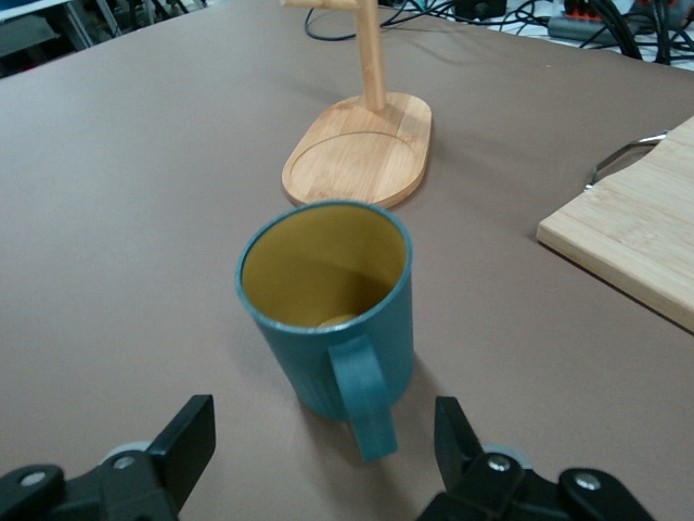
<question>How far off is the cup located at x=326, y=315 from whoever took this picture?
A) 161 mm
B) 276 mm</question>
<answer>B</answer>
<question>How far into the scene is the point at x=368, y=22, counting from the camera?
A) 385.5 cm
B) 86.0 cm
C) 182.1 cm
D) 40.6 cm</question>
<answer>D</answer>
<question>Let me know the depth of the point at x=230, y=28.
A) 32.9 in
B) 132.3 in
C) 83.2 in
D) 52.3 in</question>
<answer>A</answer>
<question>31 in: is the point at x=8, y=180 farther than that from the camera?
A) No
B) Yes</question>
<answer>A</answer>
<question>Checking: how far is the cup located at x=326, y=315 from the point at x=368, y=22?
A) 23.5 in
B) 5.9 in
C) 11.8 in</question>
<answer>C</answer>
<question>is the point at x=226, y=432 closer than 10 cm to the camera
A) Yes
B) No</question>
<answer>B</answer>
